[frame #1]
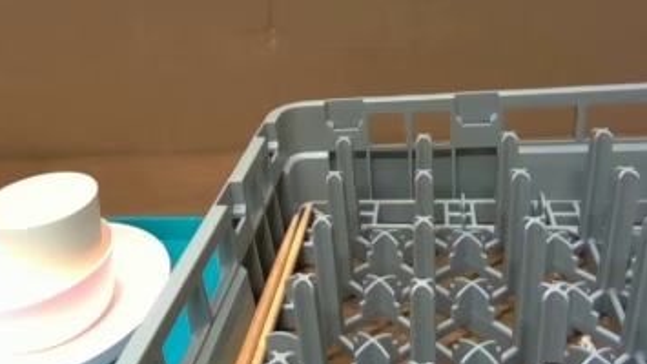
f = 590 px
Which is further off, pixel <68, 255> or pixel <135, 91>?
pixel <135, 91>

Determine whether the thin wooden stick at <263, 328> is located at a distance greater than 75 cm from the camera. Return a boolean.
False

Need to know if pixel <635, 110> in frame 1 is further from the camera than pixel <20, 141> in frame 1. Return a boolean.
False

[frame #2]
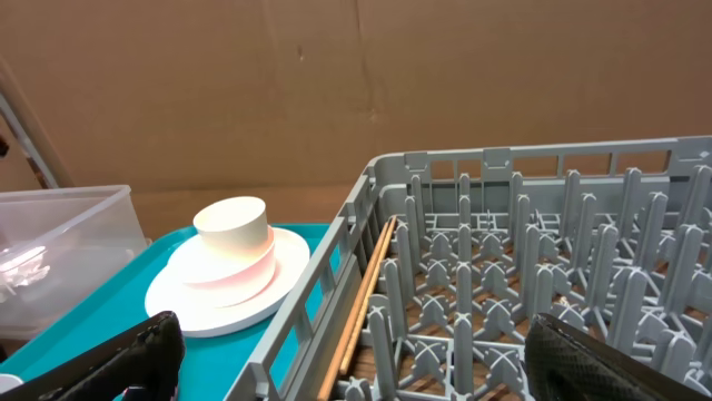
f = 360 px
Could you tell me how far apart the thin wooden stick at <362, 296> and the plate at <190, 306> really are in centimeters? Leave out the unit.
18.3

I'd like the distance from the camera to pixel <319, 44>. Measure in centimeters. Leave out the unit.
56.8

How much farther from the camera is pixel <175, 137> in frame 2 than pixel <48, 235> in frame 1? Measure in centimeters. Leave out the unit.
38.8

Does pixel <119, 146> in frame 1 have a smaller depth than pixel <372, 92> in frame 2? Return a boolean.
False

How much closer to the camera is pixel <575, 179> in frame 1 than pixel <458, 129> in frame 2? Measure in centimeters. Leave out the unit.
12.5

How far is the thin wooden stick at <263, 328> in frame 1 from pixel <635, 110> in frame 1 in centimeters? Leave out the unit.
30.2

